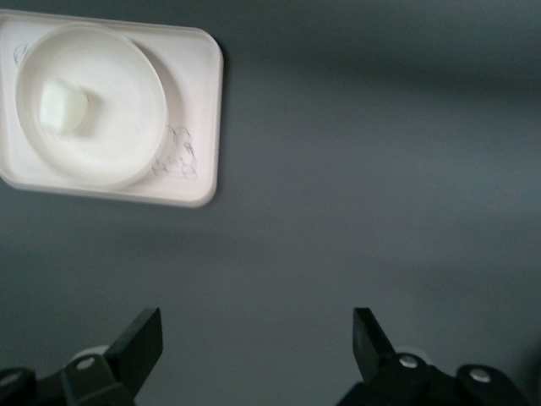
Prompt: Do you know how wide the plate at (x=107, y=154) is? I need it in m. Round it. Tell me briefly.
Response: The real width of the plate at (x=107, y=154) is roughly 0.20 meters.

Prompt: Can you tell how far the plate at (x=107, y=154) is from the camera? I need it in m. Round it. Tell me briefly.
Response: Seen from the camera, the plate at (x=107, y=154) lies at a depth of 0.44 meters.

